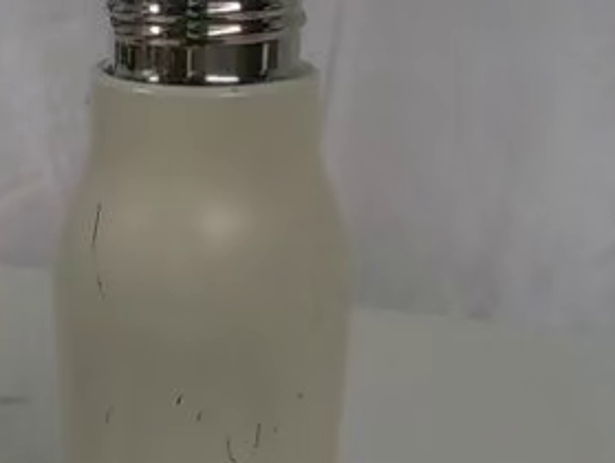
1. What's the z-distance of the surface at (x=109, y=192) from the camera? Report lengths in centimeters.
About 16.6 centimeters.
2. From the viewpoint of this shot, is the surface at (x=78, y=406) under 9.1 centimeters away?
No.
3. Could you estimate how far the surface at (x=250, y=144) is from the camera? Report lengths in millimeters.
About 165 millimeters.
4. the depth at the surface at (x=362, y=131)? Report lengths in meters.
About 0.577 meters.
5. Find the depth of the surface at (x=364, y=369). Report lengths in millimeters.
About 488 millimeters.
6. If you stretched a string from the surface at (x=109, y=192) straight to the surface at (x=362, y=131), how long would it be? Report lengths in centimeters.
About 42.1 centimeters.
